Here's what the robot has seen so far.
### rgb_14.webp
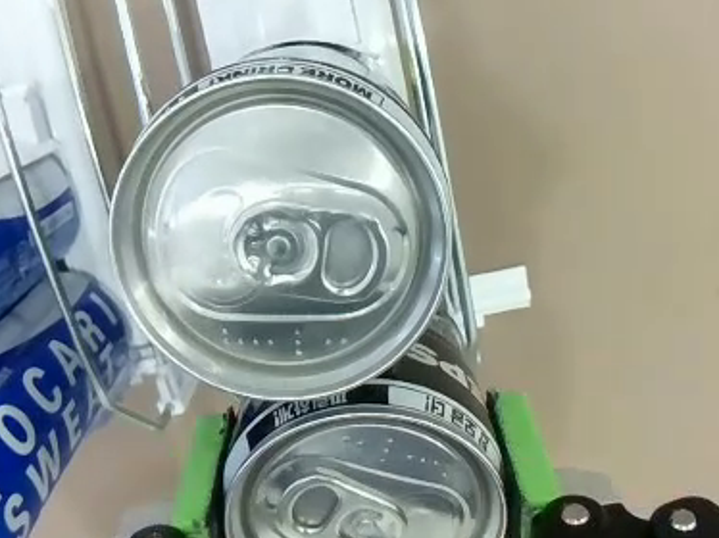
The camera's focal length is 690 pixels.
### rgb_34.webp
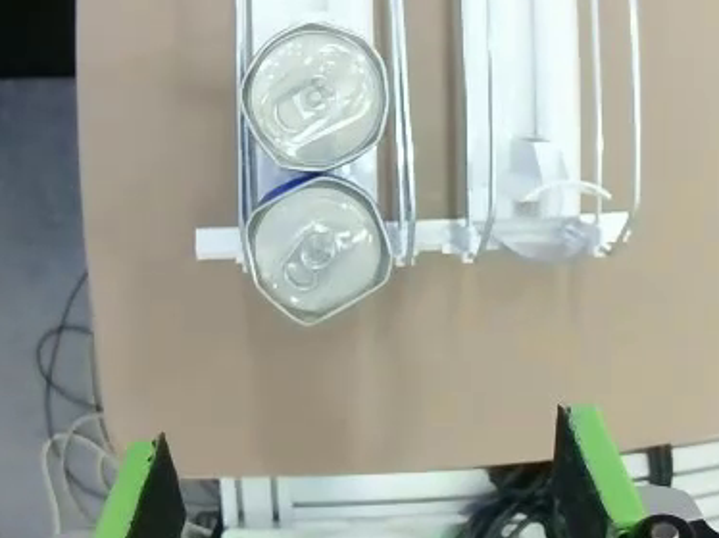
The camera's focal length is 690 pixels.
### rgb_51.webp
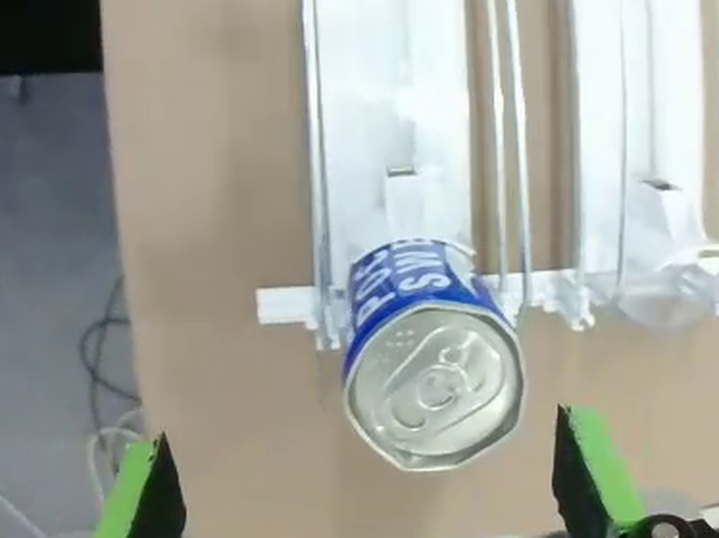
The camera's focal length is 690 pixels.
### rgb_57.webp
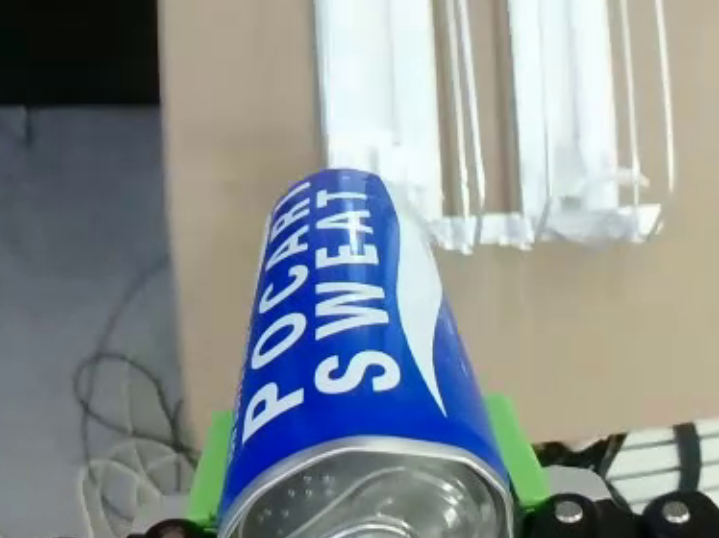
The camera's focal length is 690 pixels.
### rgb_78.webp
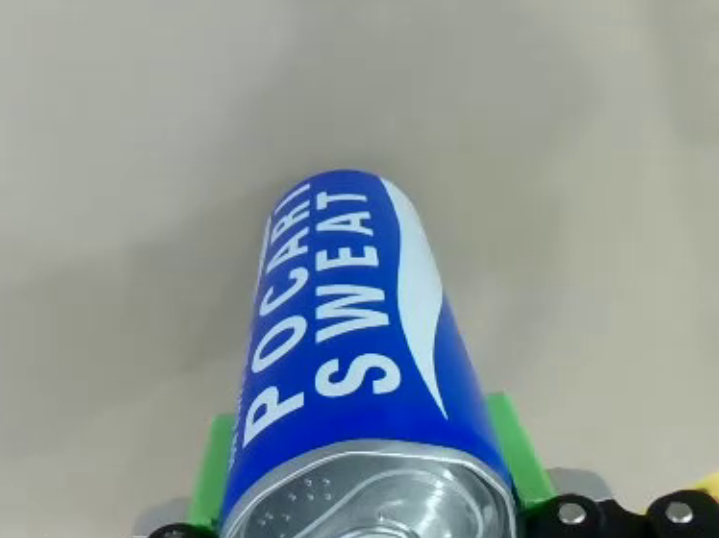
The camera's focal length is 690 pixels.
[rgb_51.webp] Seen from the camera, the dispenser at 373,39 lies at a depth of 29 cm.
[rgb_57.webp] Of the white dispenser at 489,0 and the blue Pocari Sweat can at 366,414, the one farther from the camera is the white dispenser.
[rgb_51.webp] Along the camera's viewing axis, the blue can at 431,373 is 19 cm out.
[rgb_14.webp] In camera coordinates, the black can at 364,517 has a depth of 12 cm.
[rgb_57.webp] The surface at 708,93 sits 43 cm from the camera.
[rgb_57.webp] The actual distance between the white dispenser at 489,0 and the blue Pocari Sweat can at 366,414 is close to 36 cm.
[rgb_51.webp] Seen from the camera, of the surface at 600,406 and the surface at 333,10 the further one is the surface at 600,406.
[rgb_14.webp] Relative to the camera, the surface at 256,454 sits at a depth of 12 cm.
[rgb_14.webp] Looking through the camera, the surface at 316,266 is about 11 cm away.
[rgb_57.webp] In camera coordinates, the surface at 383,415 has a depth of 11 cm.
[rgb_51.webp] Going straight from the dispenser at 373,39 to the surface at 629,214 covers 14 cm.
